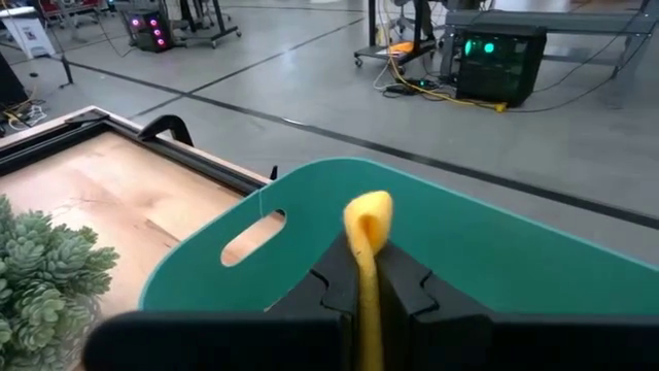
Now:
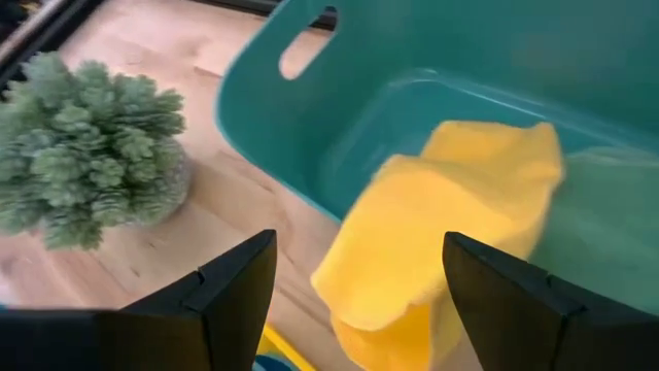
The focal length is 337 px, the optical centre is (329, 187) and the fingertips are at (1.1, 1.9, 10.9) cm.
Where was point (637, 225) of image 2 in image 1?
out of view
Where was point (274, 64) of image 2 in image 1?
[217, 252]
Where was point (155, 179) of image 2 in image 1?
[46, 347]
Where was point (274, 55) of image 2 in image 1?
[218, 243]
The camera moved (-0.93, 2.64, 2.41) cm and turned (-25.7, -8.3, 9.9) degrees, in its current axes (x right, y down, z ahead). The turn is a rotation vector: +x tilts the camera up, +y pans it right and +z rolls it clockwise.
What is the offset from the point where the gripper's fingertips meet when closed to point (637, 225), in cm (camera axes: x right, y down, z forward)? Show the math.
Same point in image 1: out of view, so can't triangulate
Depth ≈ 18.9 cm
Right of the camera ≈ 17.5 cm
Down from the camera ≈ 2.1 cm
From the fingertips = (right, down, depth) − fingertips = (17.5, 2.1, 18.9) − (1.1, 1.9, 10.9) = (16.4, 0.2, 8.0) cm
Between the fingers? no
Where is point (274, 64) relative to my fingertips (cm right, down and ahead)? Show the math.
Same point in image 1: (217, 252)
Lens distortion: small
With the camera's turn undone = (217, 252) rotated by (25.7, 8.3, -9.9) degrees = (268, 113)
Parallax in y = 113 − 64 = 49 px
Pixels from centre = 113 − 187 = -74 px
Depth = (focal length × move down − pixels from centre × move ahead) / parallax = (337 × 2.64 − (-74) × 2.41) / 49 = (889.68 − (-178.34)) / 49 = 1068.02 / 49 = 21.8 cm
Right of the camera = (x − centre x) × depth / focal length = (274 − 329) × 21.8 / 337 = -3.6 cm
Down from the camera = (y − centre y) × depth / focal length = (64 − 187) × 21.8 / 337 = -8.0 cm
From the fingertips = (right, down, depth) − fingertips = (-3.6, -8.0, 21.8) − (1.1, 1.9, 10.9) = (-4.7, -9.9, 10.9) cm
Between the fingers? no
